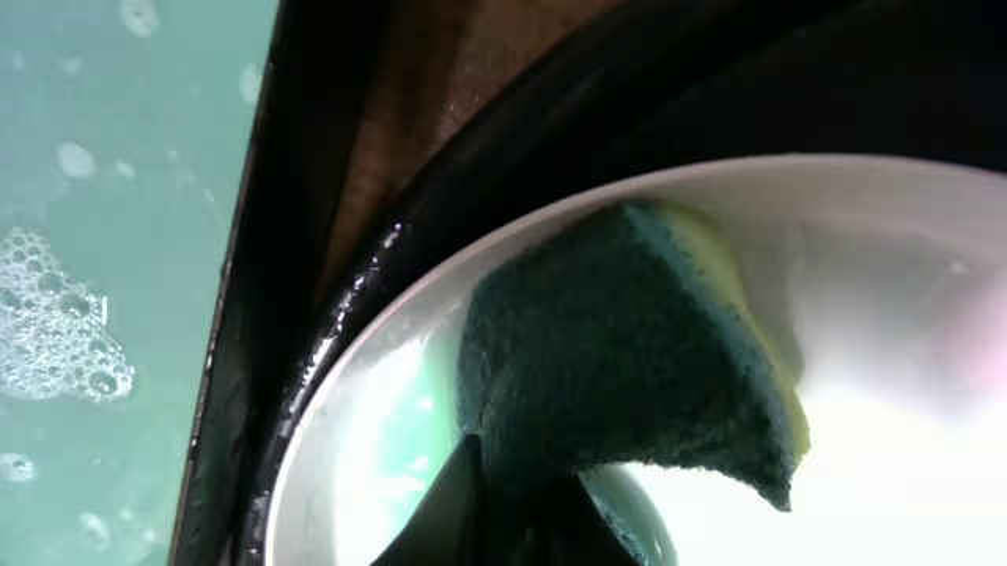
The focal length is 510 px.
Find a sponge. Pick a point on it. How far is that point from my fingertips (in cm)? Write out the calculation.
Where the fingertips would meet: at (502, 464), depth ≈ 9.5 cm
Sponge: at (623, 368), depth ≈ 9.3 cm
Forward = object depth - fingertip depth = 9.3 - 9.5 = -0.2 cm
Right of the fingertips ≈ 2.2 cm
Down from the fingertips ≈ -1.8 cm
Straight-line distance = sqrt(forward^2 + right^2 + down^2) = sqrt((-0.2)^2 + 2.2^2 + (-1.8)^2) = 2.8 cm
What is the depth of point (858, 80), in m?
0.09
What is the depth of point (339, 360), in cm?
10.5
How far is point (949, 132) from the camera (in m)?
0.09
